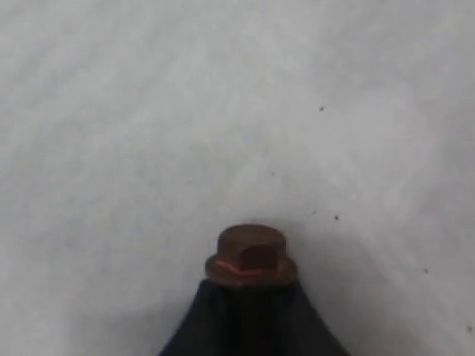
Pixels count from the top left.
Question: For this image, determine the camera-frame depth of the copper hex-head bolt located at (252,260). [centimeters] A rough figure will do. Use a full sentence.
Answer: Measured from the camera, the copper hex-head bolt located at (252,260) is 10 cm away.

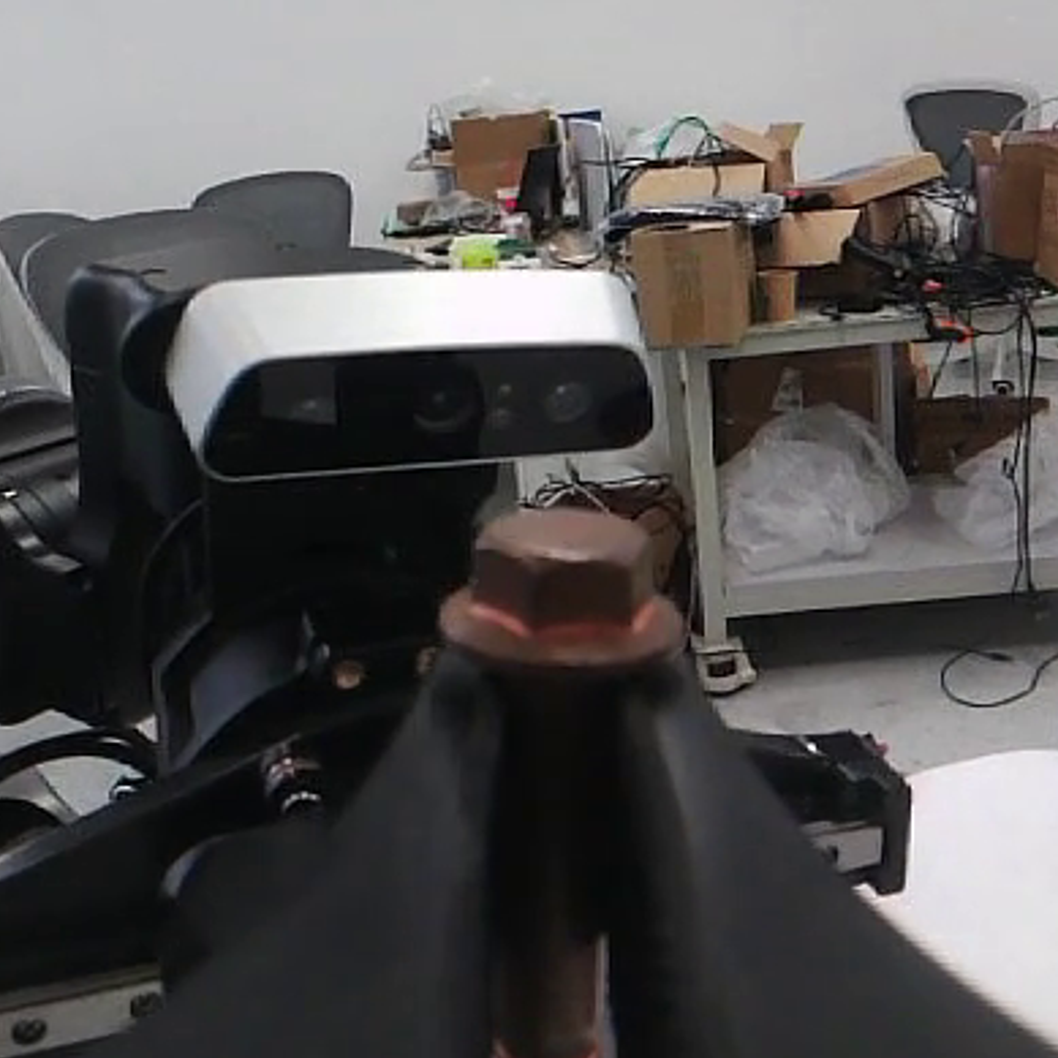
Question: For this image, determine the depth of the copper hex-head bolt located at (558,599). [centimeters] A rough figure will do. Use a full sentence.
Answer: Measured from the camera, the copper hex-head bolt located at (558,599) is 10 cm away.

